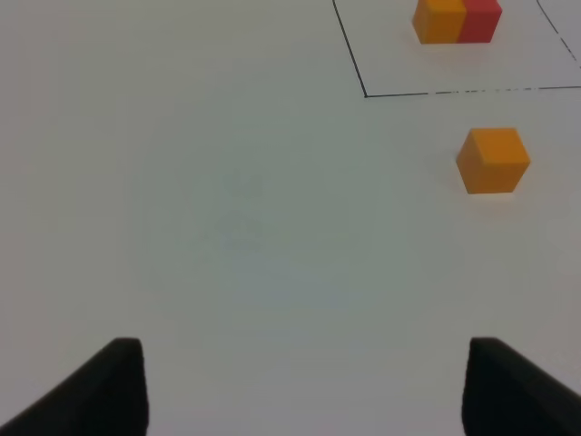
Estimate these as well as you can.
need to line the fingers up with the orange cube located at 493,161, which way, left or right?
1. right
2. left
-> 1
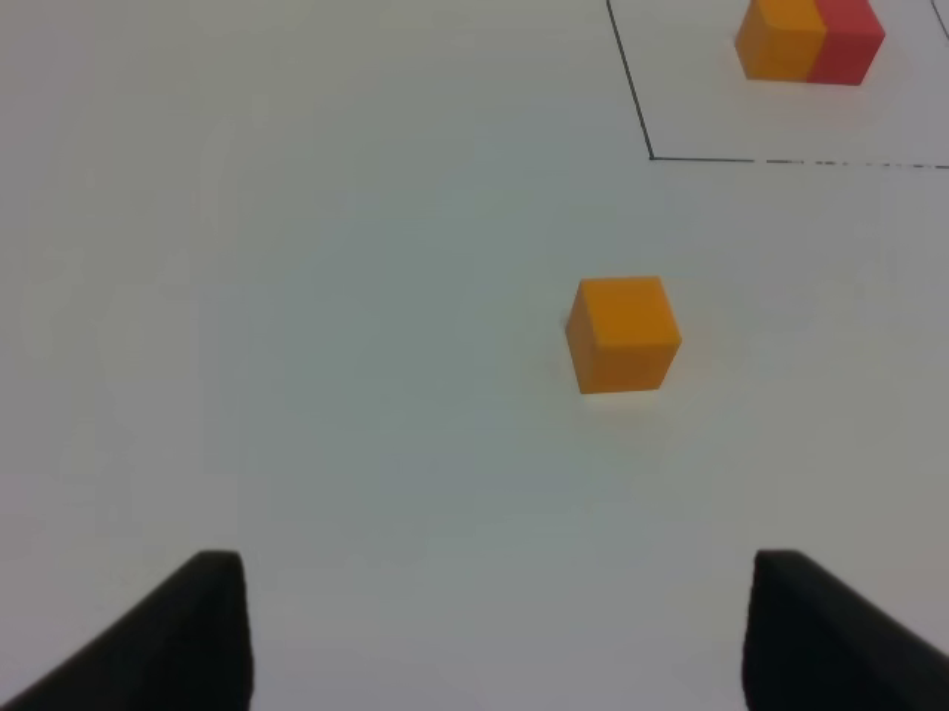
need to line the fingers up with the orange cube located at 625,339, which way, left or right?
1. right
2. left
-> 1
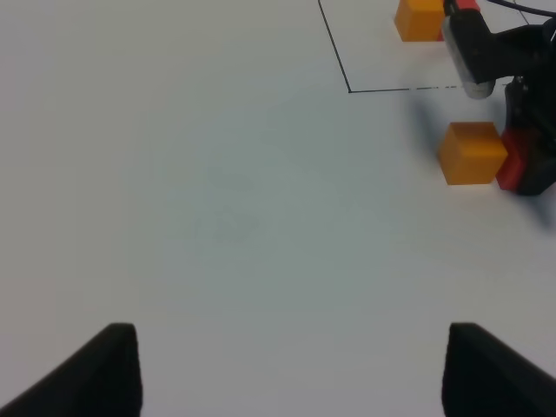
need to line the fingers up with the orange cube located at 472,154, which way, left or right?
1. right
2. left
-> 1
